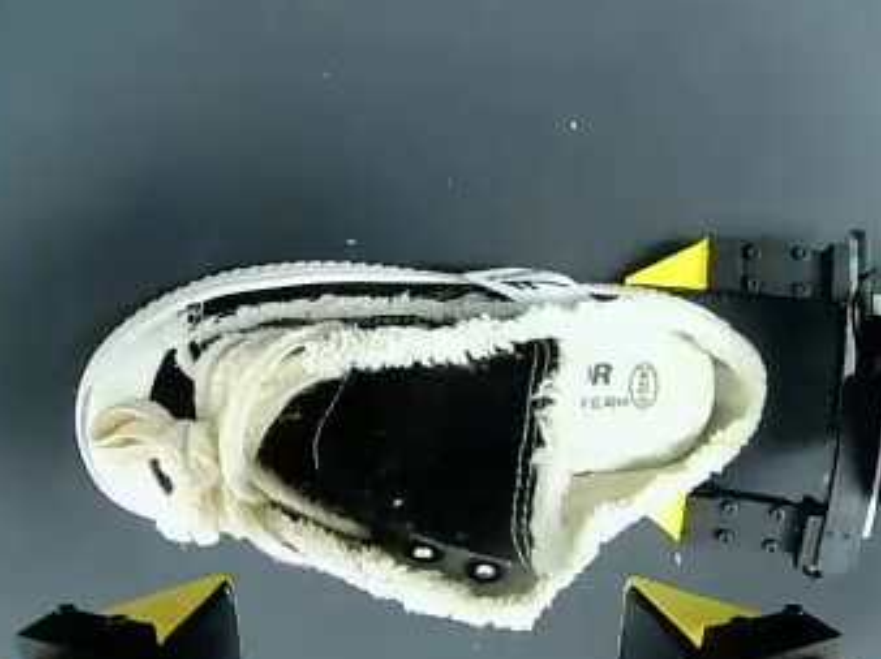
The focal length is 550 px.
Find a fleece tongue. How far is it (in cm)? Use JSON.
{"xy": [413, 451], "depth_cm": 13.5}
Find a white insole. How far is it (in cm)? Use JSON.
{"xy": [632, 392], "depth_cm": 19.8}
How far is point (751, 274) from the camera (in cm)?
18.1
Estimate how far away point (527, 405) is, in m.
0.128
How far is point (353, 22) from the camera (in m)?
0.196
